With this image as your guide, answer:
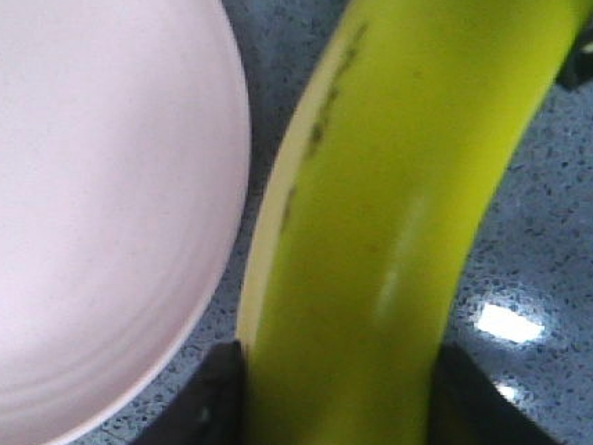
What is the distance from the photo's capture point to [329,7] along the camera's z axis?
219 millimetres

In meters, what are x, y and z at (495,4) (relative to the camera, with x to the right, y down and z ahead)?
(0.030, -0.033, 0.103)

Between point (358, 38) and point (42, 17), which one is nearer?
point (358, 38)

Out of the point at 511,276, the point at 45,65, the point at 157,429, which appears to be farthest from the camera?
the point at 45,65

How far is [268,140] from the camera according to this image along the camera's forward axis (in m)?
0.22

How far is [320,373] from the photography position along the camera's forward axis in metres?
0.11

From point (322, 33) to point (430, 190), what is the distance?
0.419 ft

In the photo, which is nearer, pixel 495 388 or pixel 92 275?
pixel 495 388

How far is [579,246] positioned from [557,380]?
1.62 inches

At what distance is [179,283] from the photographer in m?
0.21

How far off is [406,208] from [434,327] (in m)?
0.02

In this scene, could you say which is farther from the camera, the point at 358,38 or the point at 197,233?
the point at 197,233

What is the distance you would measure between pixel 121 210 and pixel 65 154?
0.084 ft

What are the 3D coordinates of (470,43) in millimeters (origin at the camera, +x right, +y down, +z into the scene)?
(26, -27, 103)

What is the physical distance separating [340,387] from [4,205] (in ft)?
0.52

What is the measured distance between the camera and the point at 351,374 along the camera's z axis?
0.10 meters

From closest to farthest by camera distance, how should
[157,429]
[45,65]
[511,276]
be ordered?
1. [157,429]
2. [511,276]
3. [45,65]

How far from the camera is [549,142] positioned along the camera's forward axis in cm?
20.7

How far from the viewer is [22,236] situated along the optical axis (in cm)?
22.5

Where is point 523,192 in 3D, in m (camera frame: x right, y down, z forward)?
(0.070, -0.009, 0.207)

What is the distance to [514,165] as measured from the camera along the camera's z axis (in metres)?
0.21

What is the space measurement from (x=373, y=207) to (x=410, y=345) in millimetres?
23

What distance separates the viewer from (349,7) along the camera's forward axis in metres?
0.11
